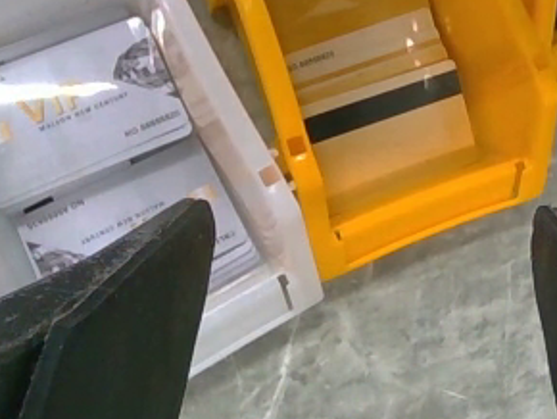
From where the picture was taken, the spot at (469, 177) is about 33.5 cm away.
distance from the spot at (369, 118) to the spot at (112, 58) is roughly 11.9 cm
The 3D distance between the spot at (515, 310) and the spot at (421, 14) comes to 15.8 cm.
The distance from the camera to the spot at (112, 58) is 33.5 cm.
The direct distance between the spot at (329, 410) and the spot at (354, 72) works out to 16.0 cm.
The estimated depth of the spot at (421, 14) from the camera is 36.4 cm.
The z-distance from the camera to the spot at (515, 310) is 38.0 cm.
